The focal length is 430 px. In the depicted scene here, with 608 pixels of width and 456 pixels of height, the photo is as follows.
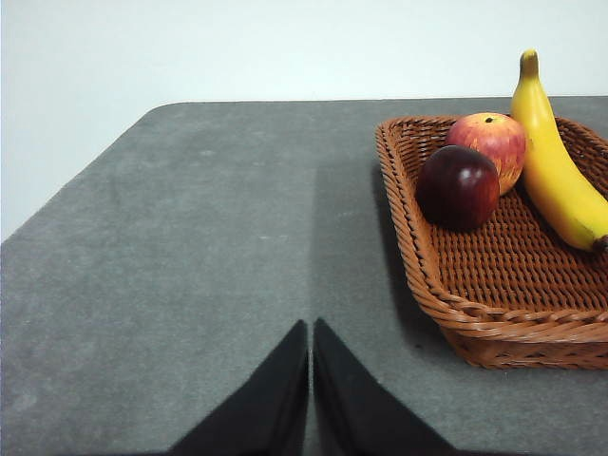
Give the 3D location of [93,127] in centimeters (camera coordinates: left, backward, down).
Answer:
(36.1, -72.0, -16.7)

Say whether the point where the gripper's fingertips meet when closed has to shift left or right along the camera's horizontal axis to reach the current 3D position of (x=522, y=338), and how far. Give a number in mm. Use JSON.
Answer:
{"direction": "right", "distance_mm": 95}

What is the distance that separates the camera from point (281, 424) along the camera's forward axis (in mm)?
78

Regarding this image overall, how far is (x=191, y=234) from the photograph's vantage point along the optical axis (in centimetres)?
37.4

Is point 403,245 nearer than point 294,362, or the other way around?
point 294,362

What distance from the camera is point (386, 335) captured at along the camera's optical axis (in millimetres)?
272

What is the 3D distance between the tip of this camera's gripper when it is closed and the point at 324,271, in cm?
20.5

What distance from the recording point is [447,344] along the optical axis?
266 millimetres

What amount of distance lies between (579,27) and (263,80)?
1.557 feet

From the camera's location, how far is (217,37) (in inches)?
25.31

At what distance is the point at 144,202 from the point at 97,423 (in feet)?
0.786

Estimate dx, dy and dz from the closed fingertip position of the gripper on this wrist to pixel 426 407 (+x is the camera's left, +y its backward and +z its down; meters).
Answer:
(-0.060, -0.107, 0.065)

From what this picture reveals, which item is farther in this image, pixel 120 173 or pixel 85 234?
pixel 120 173

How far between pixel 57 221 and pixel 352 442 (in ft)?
1.339

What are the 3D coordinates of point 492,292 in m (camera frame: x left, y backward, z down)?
(-0.121, -0.289, 0.043)

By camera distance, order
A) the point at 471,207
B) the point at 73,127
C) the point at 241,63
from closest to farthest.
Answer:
the point at 471,207 → the point at 241,63 → the point at 73,127

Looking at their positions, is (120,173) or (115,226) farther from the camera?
(120,173)

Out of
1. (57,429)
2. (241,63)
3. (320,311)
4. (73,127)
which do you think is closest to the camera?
(57,429)

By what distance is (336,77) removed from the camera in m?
0.673

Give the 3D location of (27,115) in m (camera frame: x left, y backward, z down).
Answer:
(0.463, -0.706, -0.185)

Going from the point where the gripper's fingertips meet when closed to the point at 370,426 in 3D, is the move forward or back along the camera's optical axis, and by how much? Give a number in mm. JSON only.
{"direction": "back", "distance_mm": 51}

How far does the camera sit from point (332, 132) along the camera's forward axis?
57.9 centimetres

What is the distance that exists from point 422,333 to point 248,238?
0.543 feet

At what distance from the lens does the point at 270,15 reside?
627mm

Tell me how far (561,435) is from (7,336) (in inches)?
12.96

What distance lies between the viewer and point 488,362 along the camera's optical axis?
0.242 meters

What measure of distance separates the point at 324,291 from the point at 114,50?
0.558m
